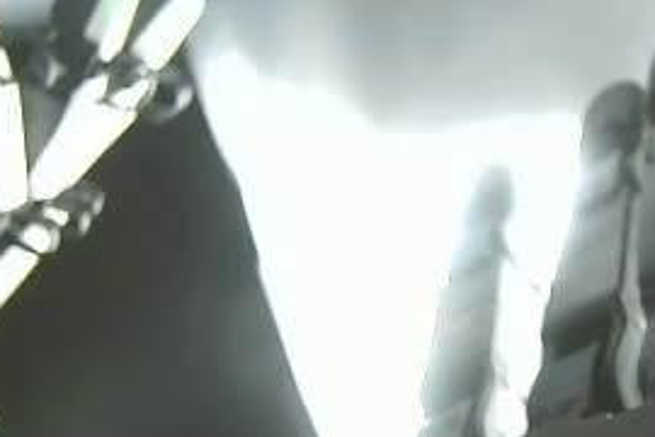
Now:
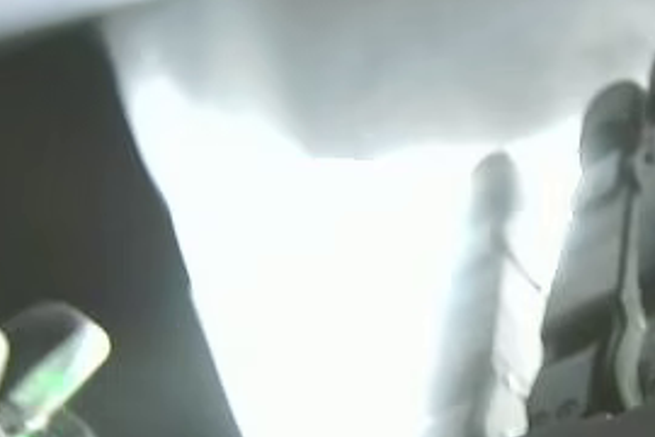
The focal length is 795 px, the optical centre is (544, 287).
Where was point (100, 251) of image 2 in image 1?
[172, 224]
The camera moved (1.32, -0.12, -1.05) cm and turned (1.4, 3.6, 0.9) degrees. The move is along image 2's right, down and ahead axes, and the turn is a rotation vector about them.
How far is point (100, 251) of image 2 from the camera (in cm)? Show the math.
Same point in image 1: (172, 224)
Lens distortion: small
Corrected for the turn = (172, 224) rotated by (-1.4, -3.6, -0.9) degrees = (109, 248)
Shift in x = 109 - 100 = 9 px, too small to triangulate
Estimated depth ≈ 65.8 cm
